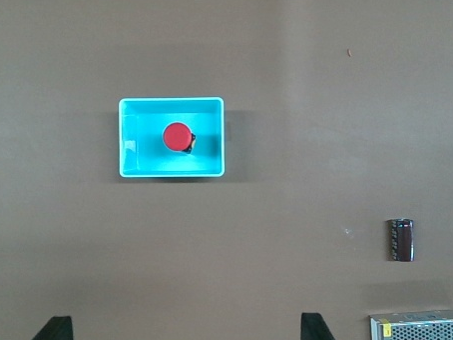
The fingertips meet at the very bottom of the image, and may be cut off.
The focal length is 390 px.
Operator: Move the jaws to point at the red cap: how far each way? (in centimetres) Just the number. Use signs: + is right and up.
Robot: (-3.8, 8.4)
Operator: what's the forward distance to the red cap from the fingertips along the gripper's pointing direction
(in centimetres) Just the number.
Robot: 36.4
